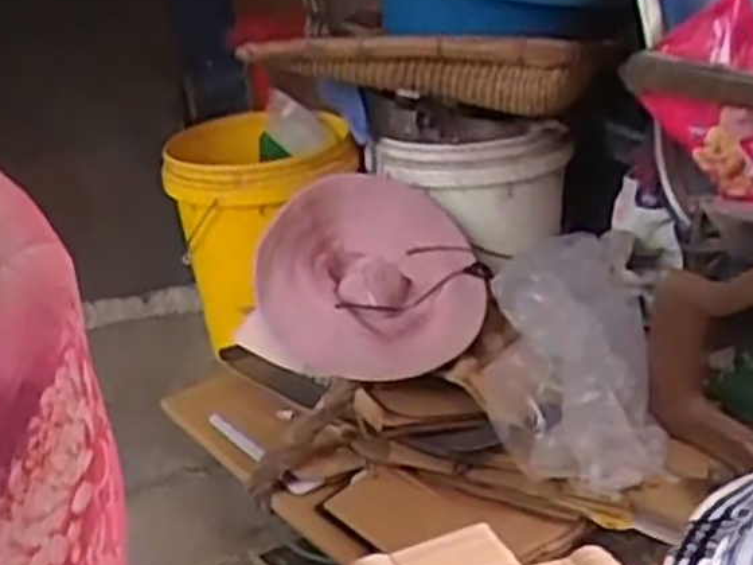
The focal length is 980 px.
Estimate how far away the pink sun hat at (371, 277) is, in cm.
125.4
